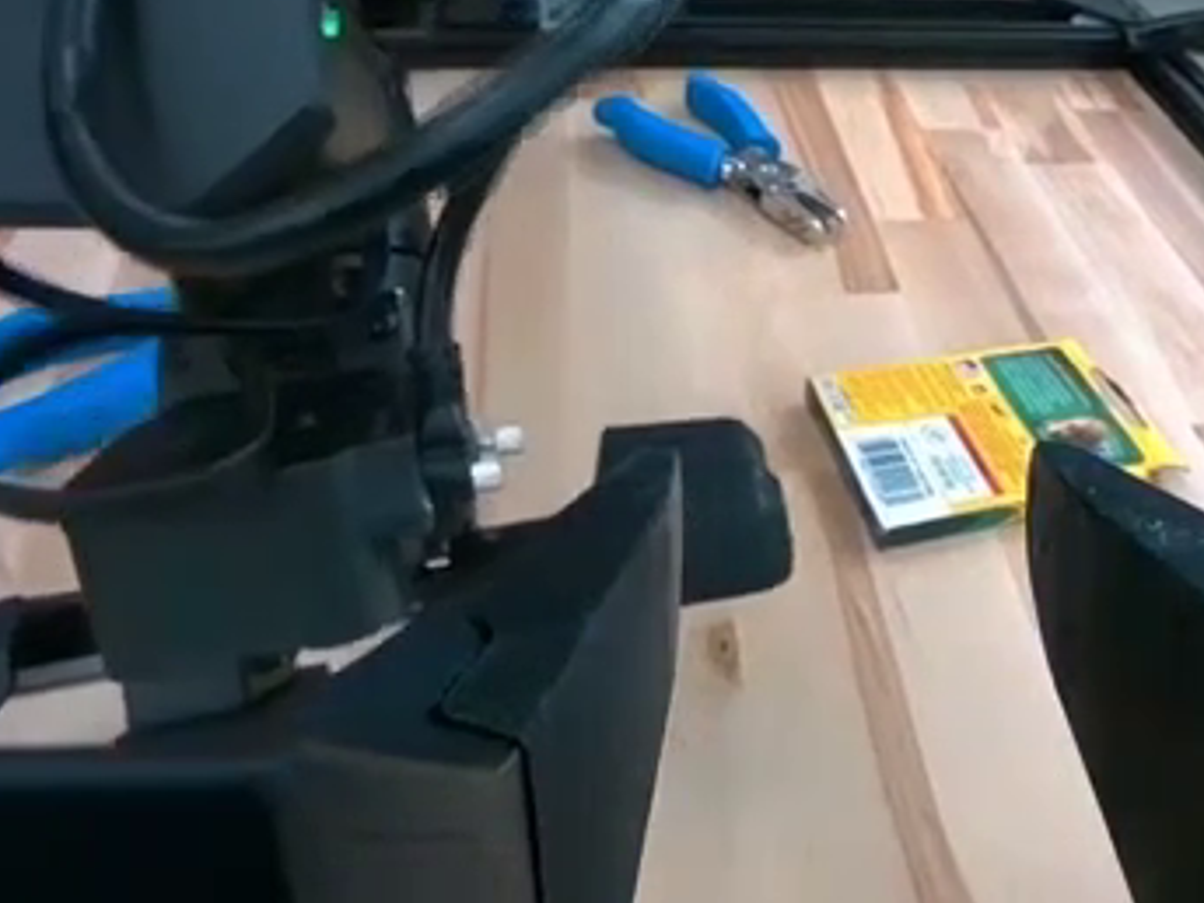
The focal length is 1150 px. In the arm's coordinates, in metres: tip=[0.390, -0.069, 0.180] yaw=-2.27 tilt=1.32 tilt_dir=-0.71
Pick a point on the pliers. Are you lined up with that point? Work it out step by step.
Pliers: at (729, 162)
Going straight down, the gripper lands: below the image
Gap right in the image ≈ -0.023 m
Gap up in the image ≈ 0.385 m
Image right, in the arm's axes = (cos(yaw), sin(yaw)) = (cos(-2.27), sin(-2.27)) = (-0.644, -0.765)
Image up, in the arm's axes = (-sin(yaw), cos(yaw)) = (0.765, -0.644)
Move = gap right · image right + gap up · image up = -0.023 · (-0.644, -0.765) + 0.385 · (0.765, -0.644) = (0.309, -0.230) m
Target = tip + move = (0.390, -0.069) + (0.309, -0.230) = (0.699, -0.299) m
Distance to move = √(0.309² + (-0.230)²) = 0.385 m
Lined up (within 0.02 m)? 0.385 ≥ 0.02, so no
